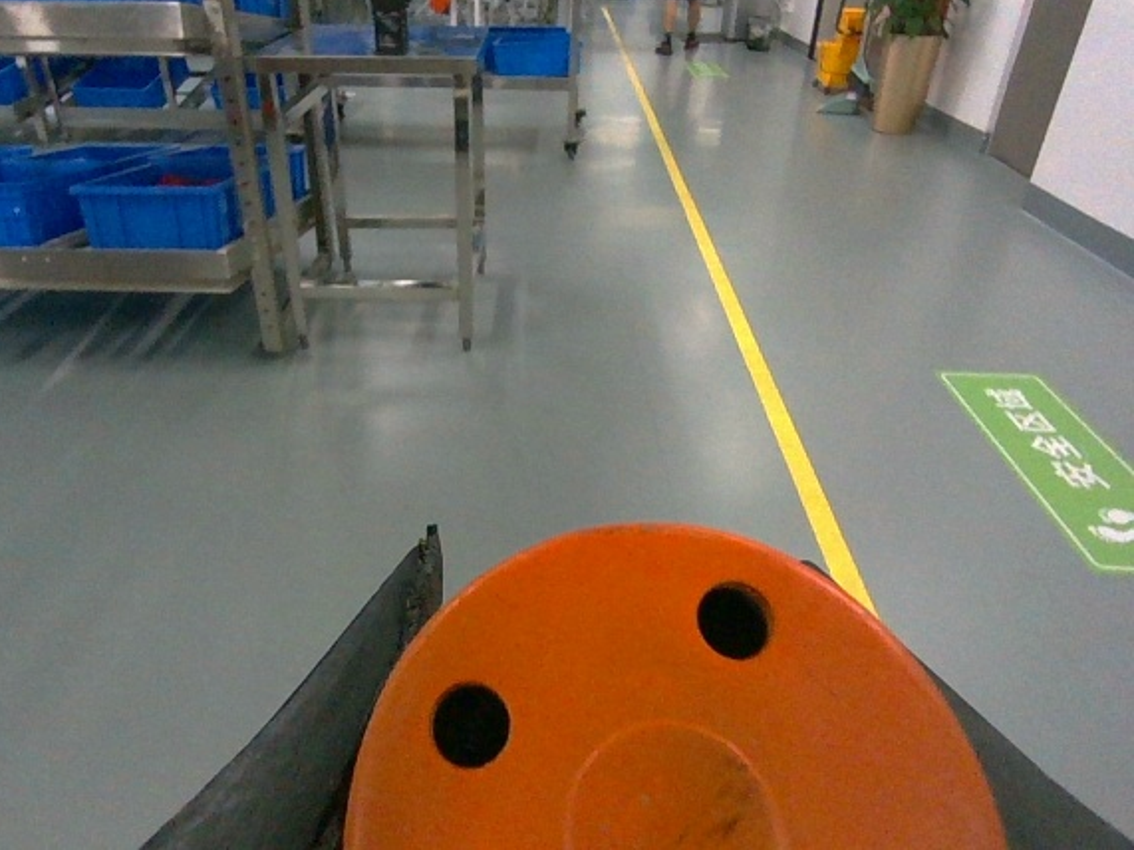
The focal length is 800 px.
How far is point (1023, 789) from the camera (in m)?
0.065
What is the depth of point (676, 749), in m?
0.067
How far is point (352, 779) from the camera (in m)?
0.065
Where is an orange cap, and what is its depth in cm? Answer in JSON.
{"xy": [666, 711], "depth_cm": 6.7}
